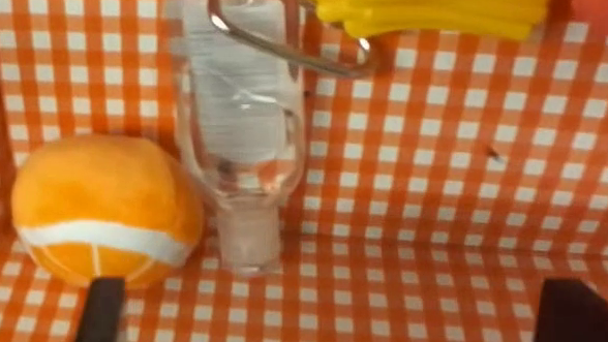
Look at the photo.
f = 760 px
The estimated distance from the orange ball plush seen at x=107, y=198 to the spot at pixel x=162, y=133 is 4.2 centimeters.
Of the orange ball plush seen at x=107, y=198 and the spot at pixel x=162, y=133, nearest the camera position is the orange ball plush seen at x=107, y=198.
The camera depth at the spot at pixel x=312, y=314 is 22.8 centimeters.
From the lens, the spot at pixel x=377, y=280 is about 24.3 centimeters away.
The z-distance from the camera to the spot at pixel x=166, y=272 is 22.1 centimeters.
The camera sees the spot at pixel x=307, y=26 at a depth of 22.0 centimeters.
The spot at pixel x=307, y=26 lies at a distance from the spot at pixel x=377, y=280 of about 8.2 centimeters.
The spot at pixel x=436, y=167 lies at a distance from the spot at pixel x=312, y=314 of about 6.0 centimeters.
